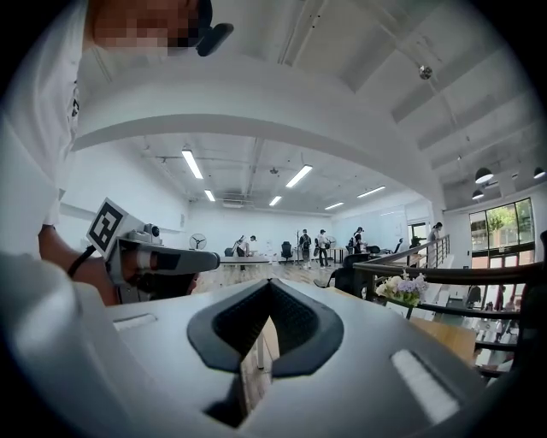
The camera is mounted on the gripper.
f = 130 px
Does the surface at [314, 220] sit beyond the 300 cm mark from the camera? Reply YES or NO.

YES.

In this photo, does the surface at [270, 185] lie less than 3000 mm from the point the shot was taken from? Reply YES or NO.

NO.

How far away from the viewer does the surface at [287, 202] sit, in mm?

6204 mm or so.

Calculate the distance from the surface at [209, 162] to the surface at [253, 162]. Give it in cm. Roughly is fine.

Approximately 131 cm.

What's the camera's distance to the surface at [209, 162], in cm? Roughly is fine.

Around 344 cm.

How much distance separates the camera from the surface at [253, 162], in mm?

Looks like 3598 mm.

